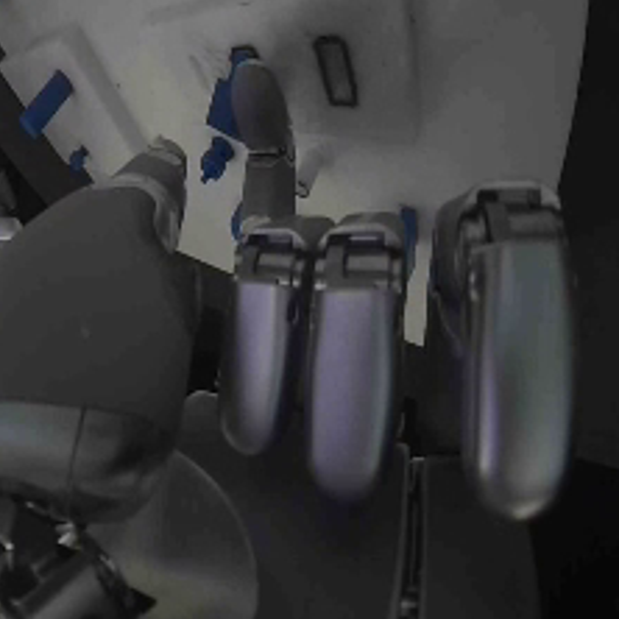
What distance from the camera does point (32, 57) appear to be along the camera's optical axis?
7.11 inches

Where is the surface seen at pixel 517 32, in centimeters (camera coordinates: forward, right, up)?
(9.0, 6.4, 5.7)

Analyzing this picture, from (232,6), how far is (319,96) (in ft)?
0.134

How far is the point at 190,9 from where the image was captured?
120 mm

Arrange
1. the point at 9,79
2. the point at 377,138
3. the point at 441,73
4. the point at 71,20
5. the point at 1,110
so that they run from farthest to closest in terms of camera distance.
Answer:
the point at 1,110, the point at 9,79, the point at 71,20, the point at 377,138, the point at 441,73

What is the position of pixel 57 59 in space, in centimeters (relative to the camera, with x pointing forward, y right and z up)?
(17.2, -15.2, 11.8)

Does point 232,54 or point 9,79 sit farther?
point 9,79

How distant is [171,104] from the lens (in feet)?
0.605

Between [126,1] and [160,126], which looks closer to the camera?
[126,1]

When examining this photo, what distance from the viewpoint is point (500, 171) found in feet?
0.428

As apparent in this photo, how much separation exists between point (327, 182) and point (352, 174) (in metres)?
0.017

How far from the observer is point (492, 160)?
0.129 metres

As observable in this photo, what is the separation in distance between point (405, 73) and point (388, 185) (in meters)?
0.057

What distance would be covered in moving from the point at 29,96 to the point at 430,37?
306 mm

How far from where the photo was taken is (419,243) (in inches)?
7.36

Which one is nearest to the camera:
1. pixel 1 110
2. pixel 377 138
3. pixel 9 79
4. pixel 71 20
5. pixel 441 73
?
pixel 441 73

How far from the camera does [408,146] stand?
0.141 m

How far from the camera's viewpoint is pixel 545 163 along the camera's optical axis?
118 millimetres

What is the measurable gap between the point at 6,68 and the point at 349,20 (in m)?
0.290

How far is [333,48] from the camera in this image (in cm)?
11.0

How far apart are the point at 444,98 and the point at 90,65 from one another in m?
0.192

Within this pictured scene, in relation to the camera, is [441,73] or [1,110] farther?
[1,110]

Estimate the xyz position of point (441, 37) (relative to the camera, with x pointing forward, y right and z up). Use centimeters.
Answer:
(10.1, 4.4, 6.2)
